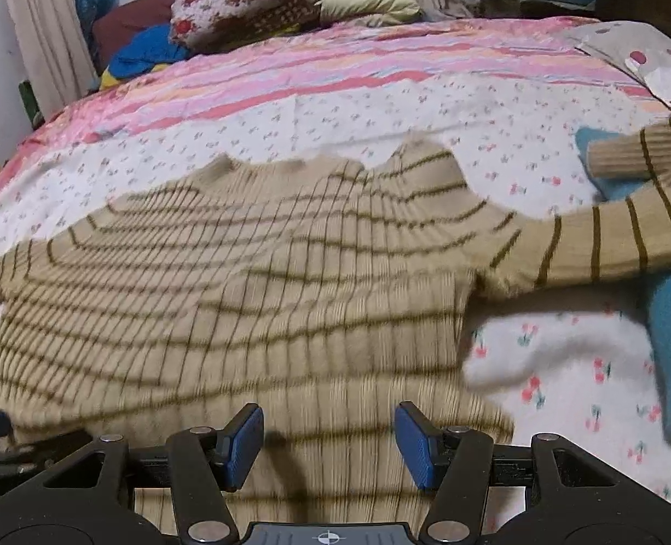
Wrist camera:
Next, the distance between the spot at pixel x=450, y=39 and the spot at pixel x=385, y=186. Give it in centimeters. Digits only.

66.5

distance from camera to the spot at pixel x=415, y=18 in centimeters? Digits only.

138.0

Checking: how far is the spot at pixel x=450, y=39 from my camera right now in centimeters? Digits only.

75.6

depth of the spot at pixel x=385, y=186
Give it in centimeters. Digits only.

30.5

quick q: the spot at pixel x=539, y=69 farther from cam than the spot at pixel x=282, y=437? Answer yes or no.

yes

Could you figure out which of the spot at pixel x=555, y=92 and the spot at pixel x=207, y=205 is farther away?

spot at pixel x=555, y=92

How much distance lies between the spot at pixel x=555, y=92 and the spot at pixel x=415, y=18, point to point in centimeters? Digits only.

112.4

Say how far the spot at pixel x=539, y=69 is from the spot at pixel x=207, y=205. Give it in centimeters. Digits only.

61.3

